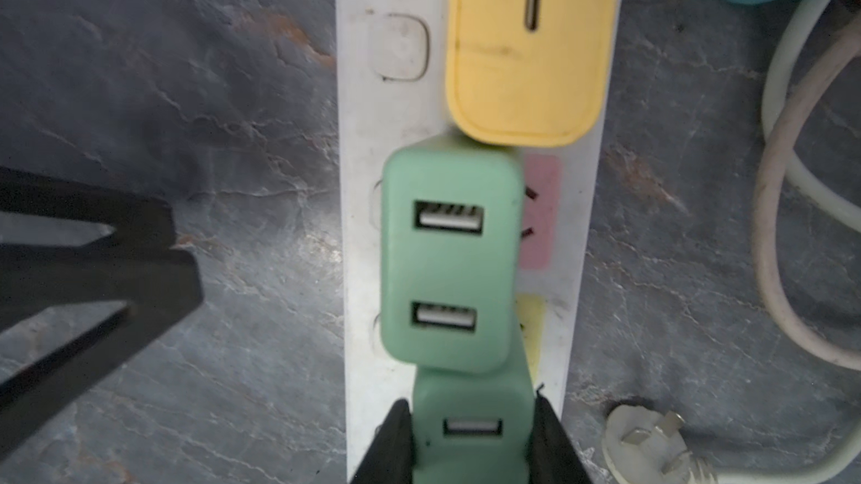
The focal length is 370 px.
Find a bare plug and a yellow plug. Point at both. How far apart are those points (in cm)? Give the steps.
Bare plug: pixel (643, 451), depth ≈ 16.1 cm
Yellow plug: pixel (529, 15), depth ≈ 6.3 cm
Offset in the image plane ≈ 14.4 cm
Depth offset = 16.1 − 6.3 = 9.8 cm
Straight-line distance = √(offset in the image plane² + depth offset²) = √(14.4² + 9.8²) = 17.4 cm
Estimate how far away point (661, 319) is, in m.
0.157
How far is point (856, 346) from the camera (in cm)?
16.1
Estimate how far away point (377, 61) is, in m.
0.105
